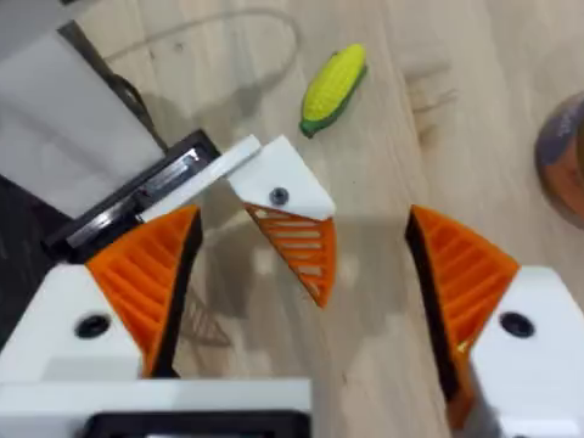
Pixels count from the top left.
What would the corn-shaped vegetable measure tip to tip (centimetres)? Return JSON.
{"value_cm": 9.6}

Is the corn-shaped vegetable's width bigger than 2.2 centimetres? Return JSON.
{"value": true}

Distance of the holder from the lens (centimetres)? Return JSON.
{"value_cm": 34.4}

